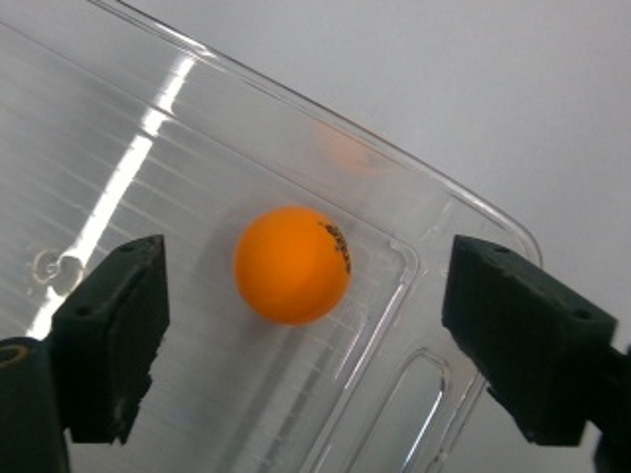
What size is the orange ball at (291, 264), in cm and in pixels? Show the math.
Actual size ≈ 3.9 cm
Endpoints: (291, 207), (291, 324)
Apparent size = 324 - 207 = 117 px
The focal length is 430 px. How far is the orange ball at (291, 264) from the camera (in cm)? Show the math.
Distance from the camera = focal length × actual size / apparent size = 430 × 3.9 / 117 = 14.3 cm
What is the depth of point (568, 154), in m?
0.181
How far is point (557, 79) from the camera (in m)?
0.181
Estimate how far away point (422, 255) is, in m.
0.181
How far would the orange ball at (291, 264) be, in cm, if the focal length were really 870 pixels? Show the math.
Distance from the camera = focal length × actual size / apparent size = 870 × 3.9 / 117 = 29.0 cm
